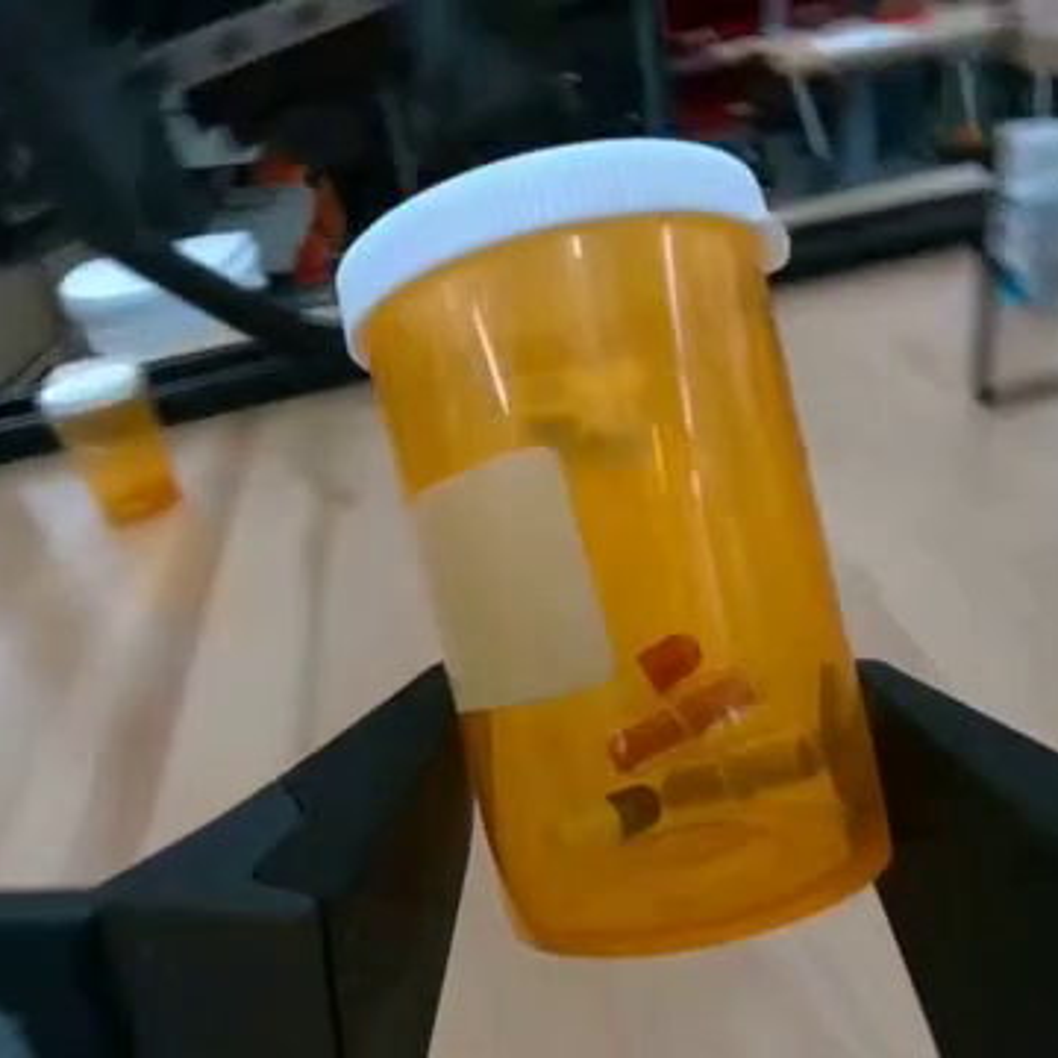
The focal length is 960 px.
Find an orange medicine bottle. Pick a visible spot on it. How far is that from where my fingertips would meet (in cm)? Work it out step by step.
Where the fingertips would meet: at (656, 697), depth ≈ 10.9 cm
Orange medicine bottle: at (553, 289), depth ≈ 8.4 cm
Forward = object depth − fingertip depth = 8.4 − 10.9 = -2.5 cm
Right of the fingertips ≈ -1.1 cm
Down from the fingertips ≈ -4.0 cm
Straight-line distance = √(forward² + right² + down²) = √((-2.5)² + (-1.1)² + (-4.0)²) = 4.8 cm
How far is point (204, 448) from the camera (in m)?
0.53
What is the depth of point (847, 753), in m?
0.09
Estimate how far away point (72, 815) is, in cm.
28.7
